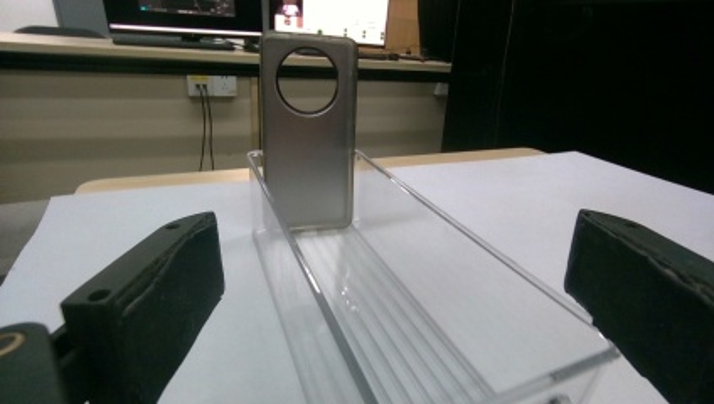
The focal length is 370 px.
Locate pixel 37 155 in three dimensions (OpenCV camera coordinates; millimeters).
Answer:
(-1039, -150, 1178)

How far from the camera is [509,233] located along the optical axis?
36.9cm

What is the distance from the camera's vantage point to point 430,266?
239 millimetres

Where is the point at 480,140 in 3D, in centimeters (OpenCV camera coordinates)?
(55.1, -27.4, 162.8)

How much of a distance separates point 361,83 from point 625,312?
5.590ft

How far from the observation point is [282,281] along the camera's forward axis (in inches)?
8.48

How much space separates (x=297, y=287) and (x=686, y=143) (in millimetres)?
1467

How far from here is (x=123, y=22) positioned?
1414 millimetres

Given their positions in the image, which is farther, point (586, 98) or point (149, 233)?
point (586, 98)

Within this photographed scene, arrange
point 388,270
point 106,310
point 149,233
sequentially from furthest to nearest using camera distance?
point 149,233 → point 388,270 → point 106,310

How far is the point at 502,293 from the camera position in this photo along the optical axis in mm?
180

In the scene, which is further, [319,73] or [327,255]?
[319,73]

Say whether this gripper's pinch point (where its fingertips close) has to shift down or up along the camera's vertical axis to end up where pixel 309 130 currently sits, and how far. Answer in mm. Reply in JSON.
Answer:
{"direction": "up", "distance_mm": 68}

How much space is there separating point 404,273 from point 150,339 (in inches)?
8.61

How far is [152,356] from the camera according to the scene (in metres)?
0.07

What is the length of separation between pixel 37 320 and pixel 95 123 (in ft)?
4.13

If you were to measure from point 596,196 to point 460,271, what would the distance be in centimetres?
37.9

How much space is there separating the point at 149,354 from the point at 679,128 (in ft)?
5.10

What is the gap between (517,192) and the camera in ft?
1.56

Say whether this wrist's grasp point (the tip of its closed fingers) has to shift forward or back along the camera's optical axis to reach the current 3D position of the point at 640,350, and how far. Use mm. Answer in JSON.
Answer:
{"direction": "back", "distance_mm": 41}

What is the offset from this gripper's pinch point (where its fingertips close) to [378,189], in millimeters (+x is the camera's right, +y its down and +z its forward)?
(7, -17, 181)

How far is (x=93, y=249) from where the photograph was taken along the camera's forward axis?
0.958 feet

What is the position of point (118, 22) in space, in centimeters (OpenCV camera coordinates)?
(-92.7, -69.7, 140.7)

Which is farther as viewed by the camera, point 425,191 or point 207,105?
point 207,105

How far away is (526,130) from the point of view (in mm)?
1656

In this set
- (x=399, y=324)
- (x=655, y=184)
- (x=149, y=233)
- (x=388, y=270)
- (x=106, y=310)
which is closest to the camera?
(x=106, y=310)

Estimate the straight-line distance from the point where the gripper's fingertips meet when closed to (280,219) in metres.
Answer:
0.10
